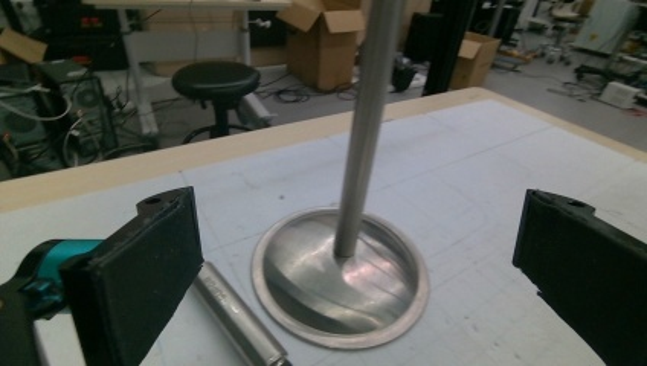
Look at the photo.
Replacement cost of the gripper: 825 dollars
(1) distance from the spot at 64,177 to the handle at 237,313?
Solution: 28.0 centimetres
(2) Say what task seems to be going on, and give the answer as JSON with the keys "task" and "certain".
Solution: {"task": "possibly grasping or moving metal items on a table with a gripper", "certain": false}
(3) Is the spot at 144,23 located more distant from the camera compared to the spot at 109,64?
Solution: no
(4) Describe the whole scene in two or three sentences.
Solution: Two black gripper jaws are open above a pale tabletop, with a round silver object and its upright rod between them and another silver rod-like item lying nearby. Behind the table is a cluttered workspace with a black stool, cardboard boxes, cables and other equipment.
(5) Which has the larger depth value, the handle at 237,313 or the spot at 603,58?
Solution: the spot at 603,58
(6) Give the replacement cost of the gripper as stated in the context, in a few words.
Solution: 825 dollars
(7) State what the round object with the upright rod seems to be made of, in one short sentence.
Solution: It seems to be made of shiny, silver-coloured metal.
